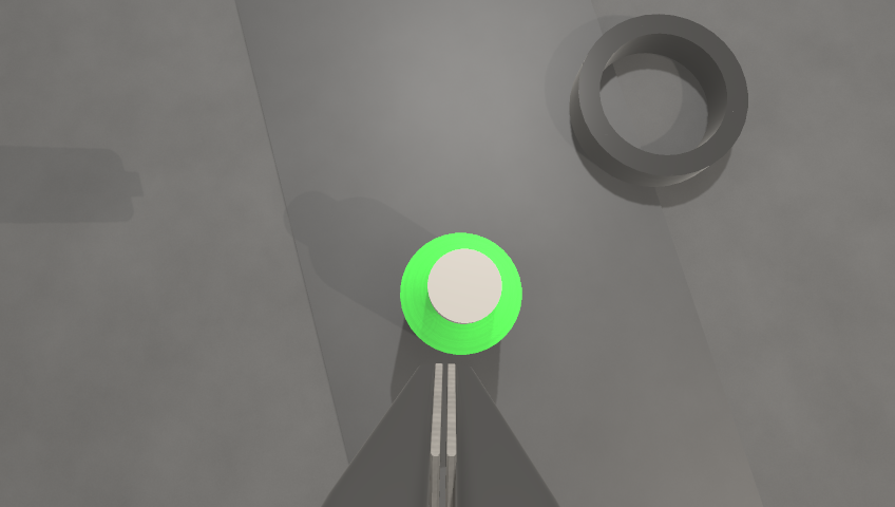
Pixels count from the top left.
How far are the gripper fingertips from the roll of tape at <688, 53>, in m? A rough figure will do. Estimated at 0.32 metres.
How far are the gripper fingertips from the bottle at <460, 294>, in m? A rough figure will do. Estimated at 0.11 metres.
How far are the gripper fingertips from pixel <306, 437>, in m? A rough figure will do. Estimated at 0.24 metres.
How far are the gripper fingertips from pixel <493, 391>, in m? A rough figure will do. Estimated at 0.22 metres.
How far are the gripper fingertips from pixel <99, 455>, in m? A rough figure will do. Estimated at 0.30 metres.
